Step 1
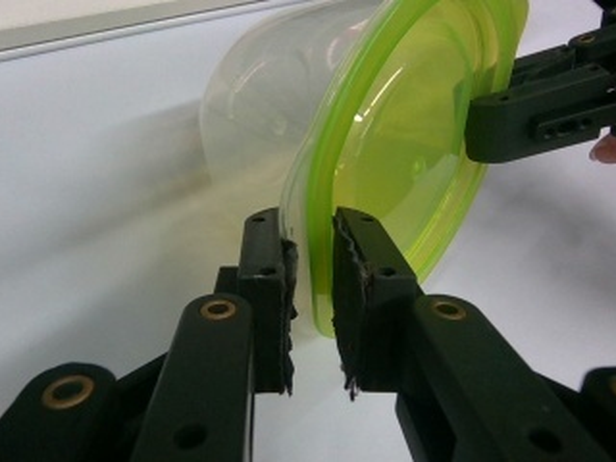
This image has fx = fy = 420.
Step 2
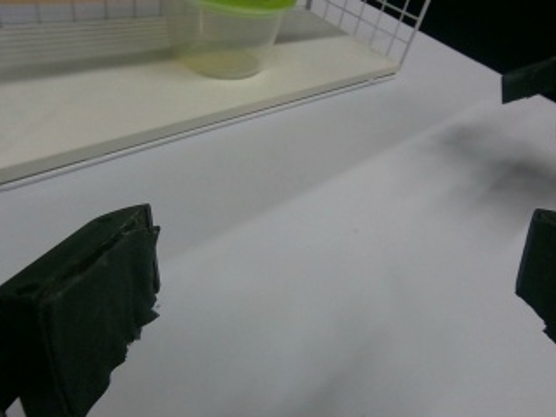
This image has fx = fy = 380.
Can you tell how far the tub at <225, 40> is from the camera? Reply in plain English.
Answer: I'd say 288 mm.
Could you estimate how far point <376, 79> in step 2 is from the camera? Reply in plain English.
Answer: About 401 mm.
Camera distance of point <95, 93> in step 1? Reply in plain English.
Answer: Maybe 164 mm.
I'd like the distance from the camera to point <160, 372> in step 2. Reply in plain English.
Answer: Estimated at 154 mm.
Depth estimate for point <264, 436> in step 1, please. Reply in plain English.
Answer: It's about 133 mm away.
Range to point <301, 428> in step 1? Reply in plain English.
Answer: Around 140 mm.
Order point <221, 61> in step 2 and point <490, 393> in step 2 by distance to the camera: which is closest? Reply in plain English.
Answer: The closer one is point <490, 393> in step 2.
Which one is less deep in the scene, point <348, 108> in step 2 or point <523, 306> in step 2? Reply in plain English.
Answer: Point <523, 306> in step 2 is in front.
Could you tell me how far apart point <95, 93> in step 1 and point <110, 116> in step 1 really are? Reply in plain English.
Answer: My estimate is 13 mm.
